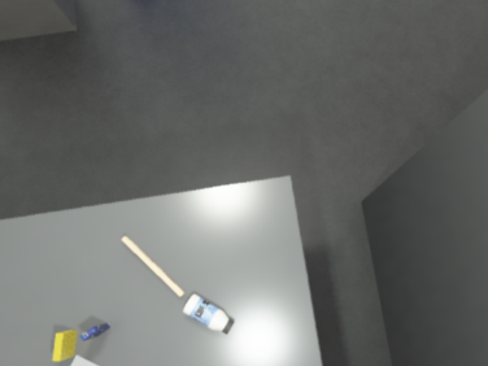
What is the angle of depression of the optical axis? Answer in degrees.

78 degrees.

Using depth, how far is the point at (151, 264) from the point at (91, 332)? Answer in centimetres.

17.6 cm.

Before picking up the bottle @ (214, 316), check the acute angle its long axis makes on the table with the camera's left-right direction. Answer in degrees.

31 degrees.

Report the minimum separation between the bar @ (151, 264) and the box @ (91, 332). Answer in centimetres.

14.7 cm.

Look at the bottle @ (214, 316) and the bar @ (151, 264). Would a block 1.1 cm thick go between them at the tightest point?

Yes.

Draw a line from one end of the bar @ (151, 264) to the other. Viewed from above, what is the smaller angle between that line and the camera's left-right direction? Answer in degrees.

44 degrees.

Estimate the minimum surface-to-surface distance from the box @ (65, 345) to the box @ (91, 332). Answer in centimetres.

3.8 cm.

